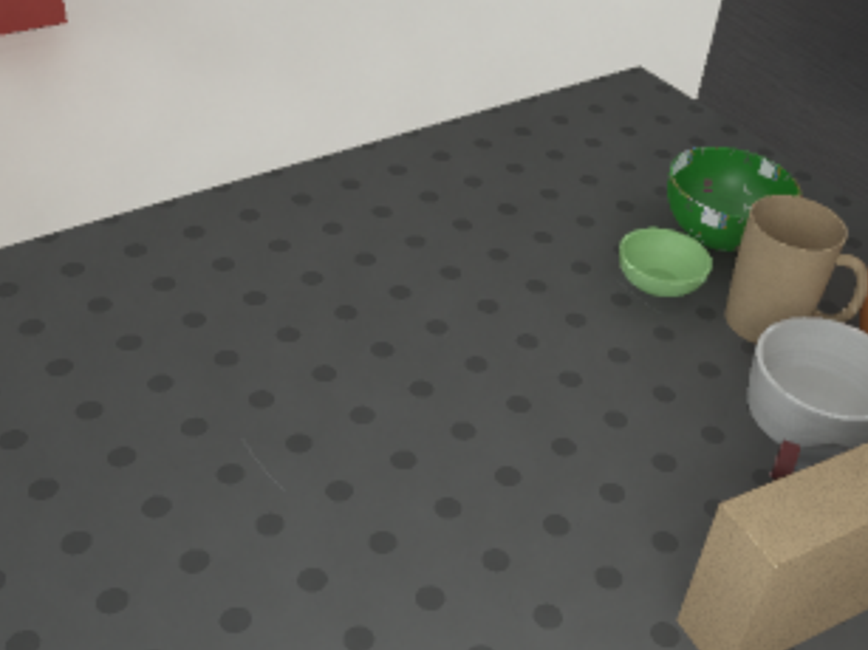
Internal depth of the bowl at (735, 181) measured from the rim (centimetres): 6
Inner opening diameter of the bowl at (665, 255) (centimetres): 8
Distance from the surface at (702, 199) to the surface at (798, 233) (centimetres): 16
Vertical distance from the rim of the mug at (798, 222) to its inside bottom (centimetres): 10
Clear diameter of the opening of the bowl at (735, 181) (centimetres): 12
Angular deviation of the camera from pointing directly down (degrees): 50
